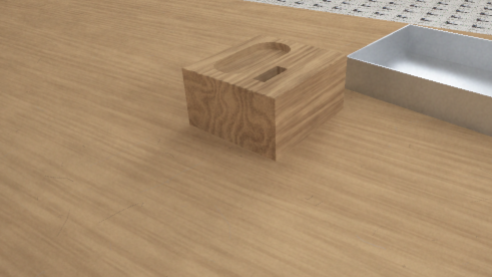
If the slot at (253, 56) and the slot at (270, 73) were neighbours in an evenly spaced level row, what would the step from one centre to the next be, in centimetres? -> Approximately 4.3 cm.
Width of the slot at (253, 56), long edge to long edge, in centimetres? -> Approximately 4.1 cm.
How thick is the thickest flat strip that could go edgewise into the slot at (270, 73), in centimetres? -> Approximately 1.2 cm.
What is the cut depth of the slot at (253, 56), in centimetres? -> Approximately 0.8 cm.
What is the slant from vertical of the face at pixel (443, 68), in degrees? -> Approximately 90 deg.
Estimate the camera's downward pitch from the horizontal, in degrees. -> Approximately 32 deg.
